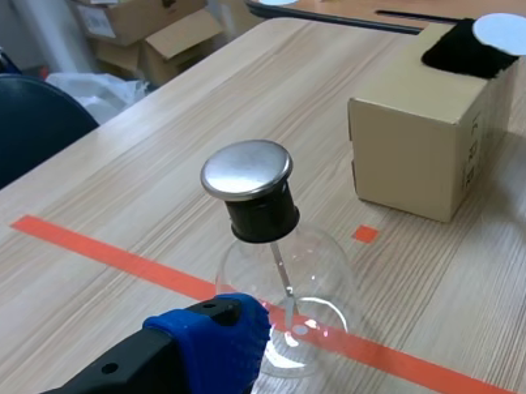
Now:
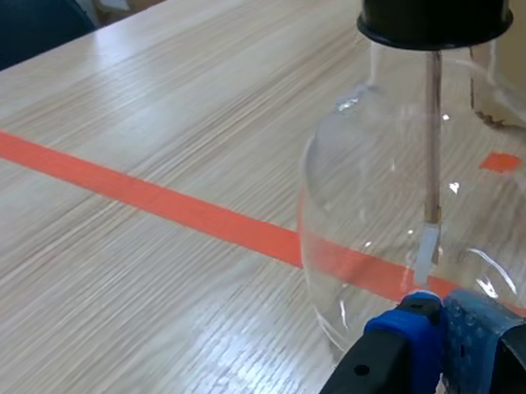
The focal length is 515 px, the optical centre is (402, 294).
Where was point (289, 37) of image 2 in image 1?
[237, 132]
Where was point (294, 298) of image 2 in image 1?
hidden
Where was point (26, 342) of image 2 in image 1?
[80, 361]
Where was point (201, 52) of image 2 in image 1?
[175, 148]
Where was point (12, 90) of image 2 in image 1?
[46, 185]
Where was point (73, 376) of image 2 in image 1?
hidden
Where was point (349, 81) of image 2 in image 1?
hidden
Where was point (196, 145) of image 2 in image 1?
[172, 228]
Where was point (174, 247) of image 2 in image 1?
[159, 302]
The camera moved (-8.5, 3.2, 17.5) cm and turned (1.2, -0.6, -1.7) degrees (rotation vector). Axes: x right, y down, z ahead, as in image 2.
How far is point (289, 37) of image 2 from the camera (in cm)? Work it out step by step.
In image 1: (237, 132)
Lens distortion: small
With the camera's turn undone = (237, 132) rotated by (-1.2, 0.6, 1.7) degrees = (249, 140)
Shift in y = 140 - 37 = 103 px
Pixels from centre = 140 - 294 = -154 px
Depth = (focal length · move down - pixels from centre · move ahead) / shift = (515 · 3.2 - (-154) · 17.5) / 103 = (1648 - (-2695)) / 103 = 4343 / 103 = 42.2 cm
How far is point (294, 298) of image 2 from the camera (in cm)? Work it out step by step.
In image 1: hidden, so can't triangulate
Depth ≈ 22.1 cm
